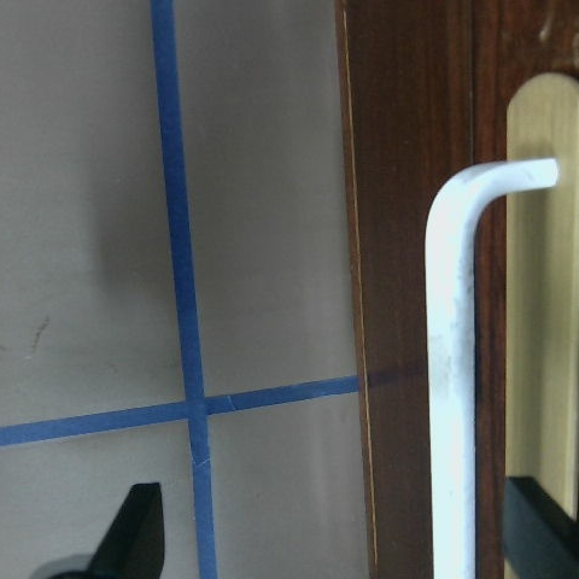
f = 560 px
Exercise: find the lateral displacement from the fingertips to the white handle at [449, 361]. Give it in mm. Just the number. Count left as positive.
-30

